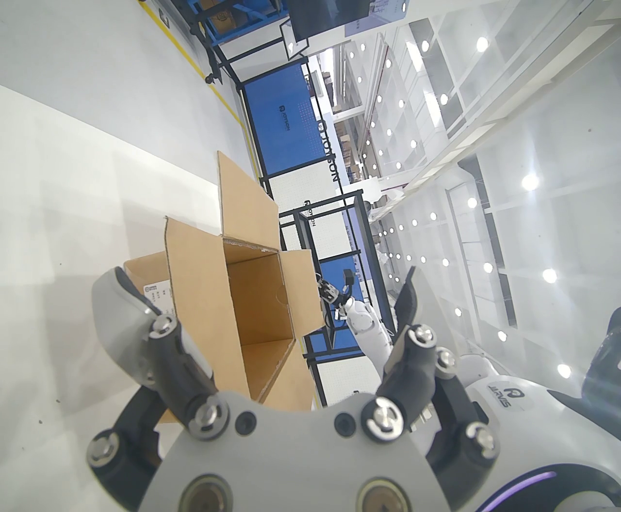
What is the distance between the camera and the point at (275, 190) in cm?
339.4 cm
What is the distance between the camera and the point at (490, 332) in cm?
450.8 cm
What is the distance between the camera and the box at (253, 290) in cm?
58.5 cm
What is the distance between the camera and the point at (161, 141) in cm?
141.3 cm
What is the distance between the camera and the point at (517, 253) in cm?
385.1 cm
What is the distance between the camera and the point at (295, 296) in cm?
59.6 cm
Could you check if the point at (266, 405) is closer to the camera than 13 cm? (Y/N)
N
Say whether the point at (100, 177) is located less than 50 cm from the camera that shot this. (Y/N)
Y
